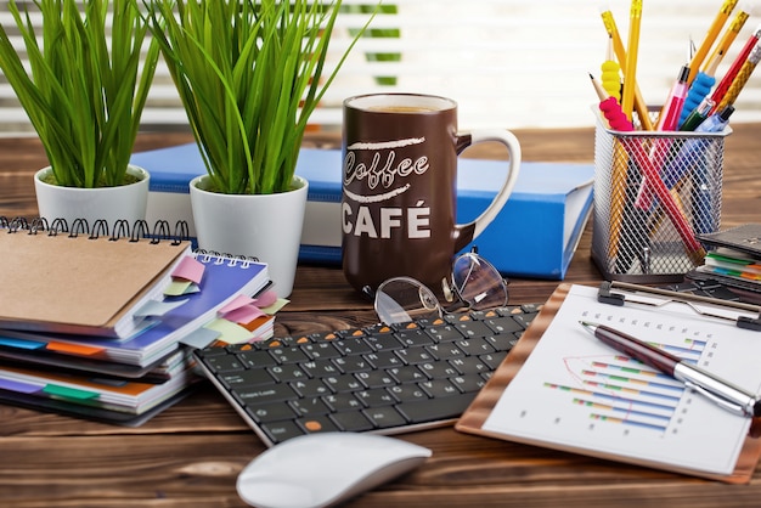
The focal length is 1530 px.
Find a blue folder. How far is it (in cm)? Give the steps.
Pixel: (503, 242)
Opposite edges: (135, 162), (584, 220)
Span in the image = √((584 - 135)² + (220 - 162)²) = 453 px
True span ≈ 32.9 cm
Depth = focal length · true span / span in the image = 1530 · 32.9 / 453 = 111.1 cm
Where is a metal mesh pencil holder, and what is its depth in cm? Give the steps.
Pixel: (654, 201)
Opposite edges: (632, 282), (674, 133)
Span in the image = √((674 - 632)² + (282 - 133)²) = 155 px
True span ≈ 10.9 cm
Depth = focal length · true span / span in the image = 1530 · 10.9 / 155 = 107.6 cm
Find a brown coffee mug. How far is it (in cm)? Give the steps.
Pixel: (407, 186)
Opposite edges: (393, 276), (422, 96)
Span in the image = √((422 - 393)² + (276 - 96)²) = 182 px
True span ≈ 12.2 cm
Depth = focal length · true span / span in the image = 1530 · 12.2 / 182 = 102.6 cm
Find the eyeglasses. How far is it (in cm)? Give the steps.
Pixel: (457, 287)
Opposite edges: (375, 305), (505, 278)
Span in the image = √((505 - 375)² + (305 - 278)²) = 133 px
True span ≈ 8.9 cm
Depth = focal length · true span / span in the image = 1530 · 8.9 / 133 = 102.4 cm
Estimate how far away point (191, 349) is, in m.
0.90
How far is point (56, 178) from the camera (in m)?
1.05
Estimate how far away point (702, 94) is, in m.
1.08
